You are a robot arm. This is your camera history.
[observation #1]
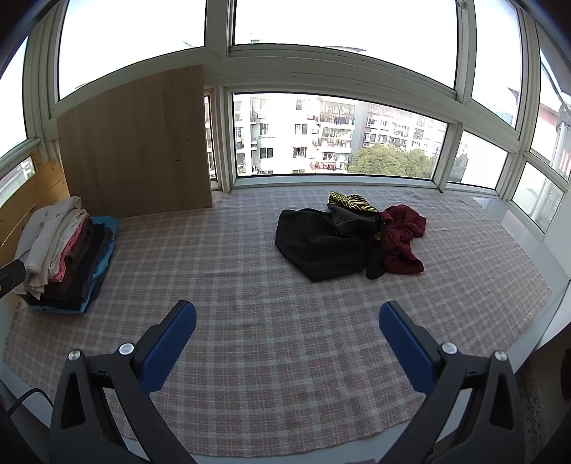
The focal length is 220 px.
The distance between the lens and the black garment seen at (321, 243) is 46.6 centimeters.
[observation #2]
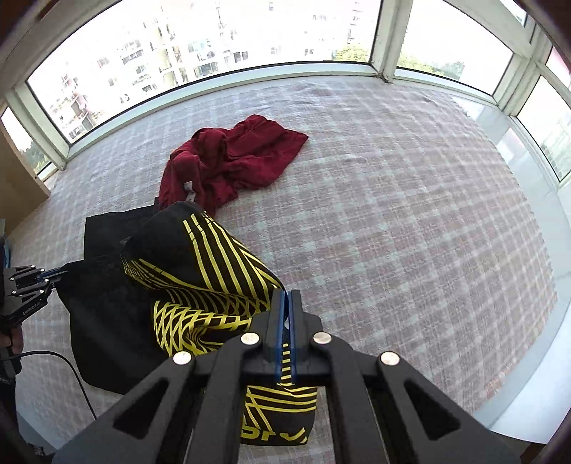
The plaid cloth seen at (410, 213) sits 26.4 centimeters from the camera.
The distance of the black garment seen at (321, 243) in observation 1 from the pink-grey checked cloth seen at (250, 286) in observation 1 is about 17.4 centimeters.
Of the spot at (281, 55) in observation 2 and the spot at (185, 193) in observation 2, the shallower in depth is the spot at (185, 193) in observation 2.
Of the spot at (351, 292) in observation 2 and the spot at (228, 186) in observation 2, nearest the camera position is the spot at (351, 292) in observation 2.
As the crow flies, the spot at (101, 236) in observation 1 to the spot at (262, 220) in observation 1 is 44.3 centimeters.
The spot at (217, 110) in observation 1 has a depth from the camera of 50.7 centimeters.
